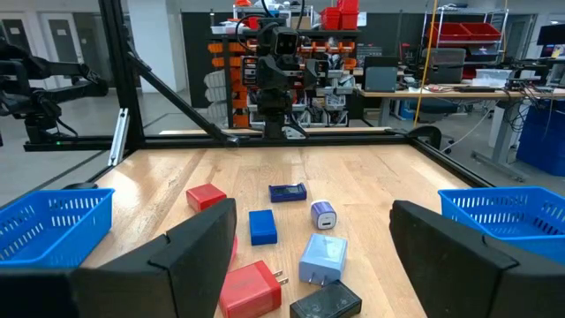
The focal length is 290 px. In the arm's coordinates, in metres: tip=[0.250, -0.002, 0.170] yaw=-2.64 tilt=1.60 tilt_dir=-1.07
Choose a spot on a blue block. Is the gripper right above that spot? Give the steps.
Blue block: pixel (263, 226)
Where the gripper would land: below the image
Error right in the image ~ -0.040 m
Error up in the image ~ 0.237 m
Image right, in the arm's axes = (cos(yaw), sin(yaw)) = (cos(-2.64), sin(-2.64)) = (-0.877, -0.481)
Image up, in the arm's axes = (-sin(yaw), cos(yaw)) = (0.481, -0.877)
Move = error right * image right + error up * image up = -0.040 * (-0.877, -0.481) + 0.237 * (0.481, -0.877) = (0.149, -0.189) m
Target = tip + move = (0.250, -0.002) + (0.149, -0.189) = (0.399, -0.191) m
Distance to move = sqrt(0.149**2 + (-0.189)**2) = 0.241 m
Lined up (within 0.02 m)? 0.241 >= 0.02, so no
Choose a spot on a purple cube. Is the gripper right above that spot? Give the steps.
Purple cube: pixel (322, 215)
Where the gripper would land: below the image
Error right in the image ~ 0.041 m
Error up in the image ~ 0.250 m
Image right, in the arm's axes = (cos(yaw), sin(yaw)) = (cos(-2.64), sin(-2.64)) = (-0.877, -0.481)
Image up, in the arm's axes = (-sin(yaw), cos(yaw)) = (0.481, -0.877)
Move = error right * image right + error up * image up = 0.041 * (-0.877, -0.481) + 0.250 * (0.481, -0.877) = (0.084, -0.239) m
Target = tip + move = (0.250, -0.002) + (0.084, -0.239) = (0.334, -0.241) m
Distance to move = sqrt(0.084**2 + (-0.239)**2) = 0.253 m
Lined up (within 0.02 m)? 0.253 >= 0.02, so no
